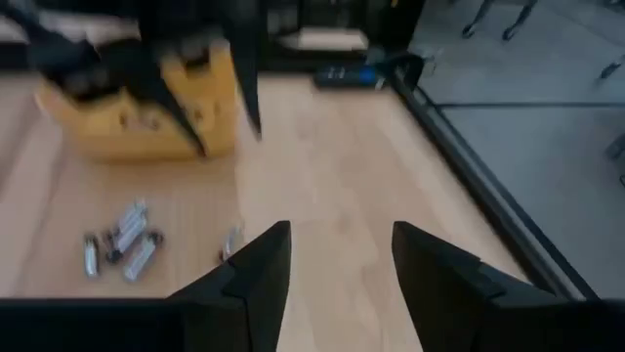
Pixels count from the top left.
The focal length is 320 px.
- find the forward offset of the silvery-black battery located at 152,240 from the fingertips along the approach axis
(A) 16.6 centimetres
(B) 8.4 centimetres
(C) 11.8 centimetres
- (A) 16.6 centimetres
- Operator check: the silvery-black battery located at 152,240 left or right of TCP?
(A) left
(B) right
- (A) left
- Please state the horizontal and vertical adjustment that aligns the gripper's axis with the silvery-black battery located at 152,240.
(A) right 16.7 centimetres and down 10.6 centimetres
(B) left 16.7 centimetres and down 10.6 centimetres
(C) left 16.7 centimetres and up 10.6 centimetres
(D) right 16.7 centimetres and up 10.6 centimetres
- (B) left 16.7 centimetres and down 10.6 centimetres
